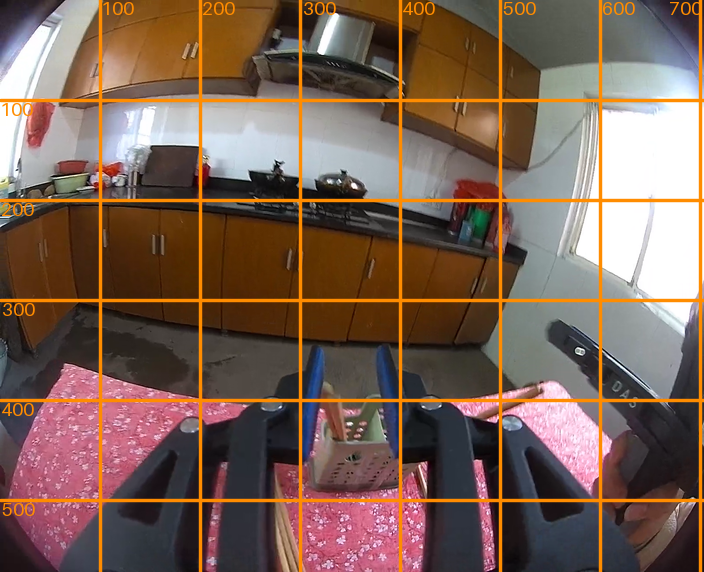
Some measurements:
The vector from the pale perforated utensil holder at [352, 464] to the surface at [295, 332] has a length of 1.32 m.
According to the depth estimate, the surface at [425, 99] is 1.28 m from the camera.
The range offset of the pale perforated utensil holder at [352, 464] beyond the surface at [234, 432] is 0.18 m.
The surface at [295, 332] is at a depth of 1.53 m.
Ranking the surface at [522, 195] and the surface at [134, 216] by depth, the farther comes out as the surface at [522, 195].
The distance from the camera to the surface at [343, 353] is 1.59 m.
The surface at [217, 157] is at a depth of 1.49 m.
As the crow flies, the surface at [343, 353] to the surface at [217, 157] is 1.52 m.
